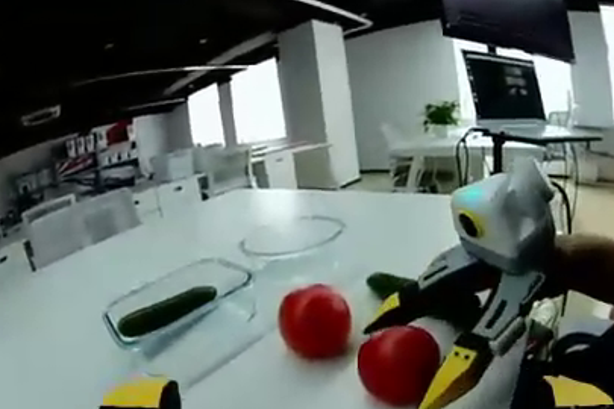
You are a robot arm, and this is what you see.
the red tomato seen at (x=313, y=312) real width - 7 centimeters
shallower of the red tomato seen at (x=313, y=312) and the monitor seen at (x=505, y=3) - the red tomato
